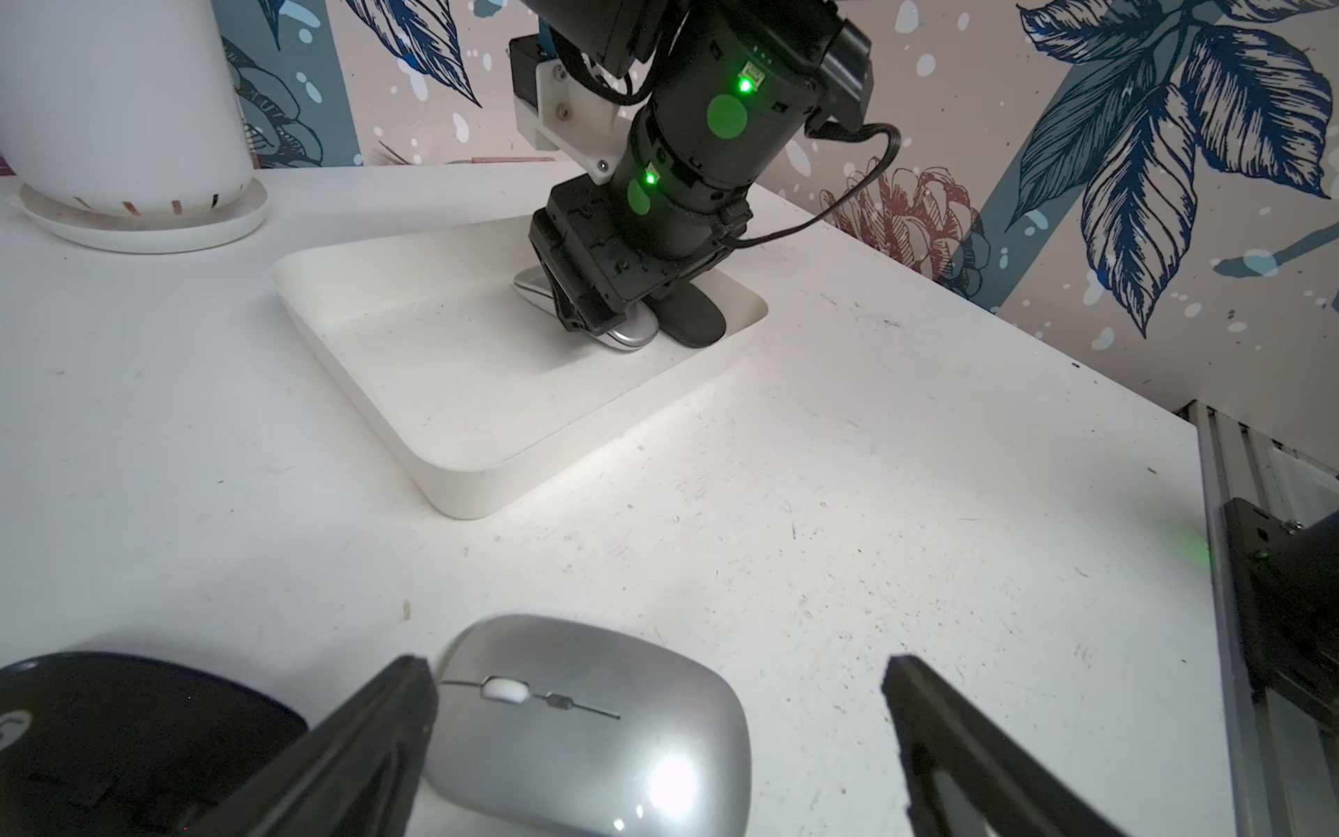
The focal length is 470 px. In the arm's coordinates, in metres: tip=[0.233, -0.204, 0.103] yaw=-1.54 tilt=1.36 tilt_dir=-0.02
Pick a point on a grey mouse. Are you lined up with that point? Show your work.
Grey mouse: at (588, 734)
Spot straight below the gripper: (607, 787)
Error right in the picture ≈ -0.008 m
Error up in the picture ≈ 0.013 m
Picture right, in the arm's axes = (cos(yaw), sin(yaw)) = (cos(-1.54), sin(-1.54)) = (0.031, -1.000)
Picture up, in the arm's axes = (-sin(yaw), cos(yaw)) = (1.000, 0.031)
Move = error right × picture right + error up × picture up = -0.008 × (0.031, -1.000) + 0.013 × (1.000, 0.031) = (0.013, 0.008) m
Target = tip + move = (0.233, -0.204) + (0.013, 0.008) = (0.246, -0.196) m
Distance to move = √(0.013² + 0.008²) = 0.015 m
Lined up (within 0.02 m)? 0.015 < 0.02, so yes
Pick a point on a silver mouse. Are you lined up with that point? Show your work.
Silver mouse: at (625, 341)
Spot straight below the gripper: (607, 787)
Error right in the picture ≈ -0.009 m (measured in the arm's xy plane; from this camera angle, the point appears right of the landing spot)
Error up in the picture ≈ 0.237 m
Picture right, in the arm's axes = (cos(yaw), sin(yaw)) = (cos(-1.54), sin(-1.54)) = (0.031, -1.000)
Picture up, in the arm's axes = (-sin(yaw), cos(yaw)) = (1.000, 0.031)
Move = error right × picture right + error up × picture up = -0.009 × (0.031, -1.000) + 0.237 × (1.000, 0.031) = (0.237, 0.016) m
Target = tip + move = (0.233, -0.204) + (0.237, 0.016) = (0.470, -0.188) m
Distance to move = √(0.237² + 0.016²) = 0.238 m
Lined up (within 0.02 m)? 0.238 ≥ 0.02, so no
